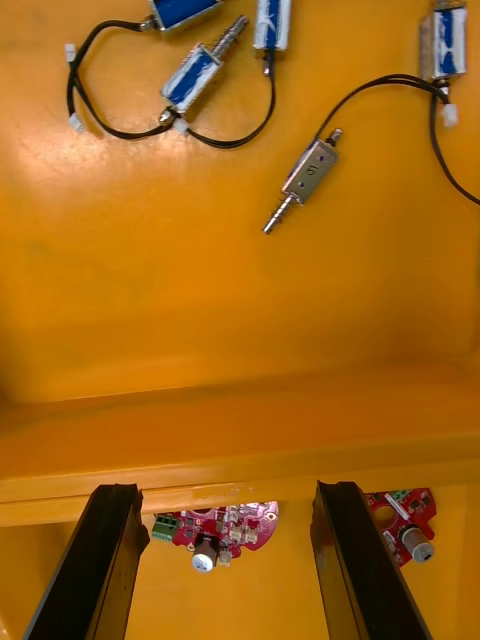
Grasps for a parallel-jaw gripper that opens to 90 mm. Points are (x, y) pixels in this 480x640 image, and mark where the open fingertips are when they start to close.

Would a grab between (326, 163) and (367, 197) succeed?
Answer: No

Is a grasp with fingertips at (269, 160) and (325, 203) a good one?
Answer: Yes

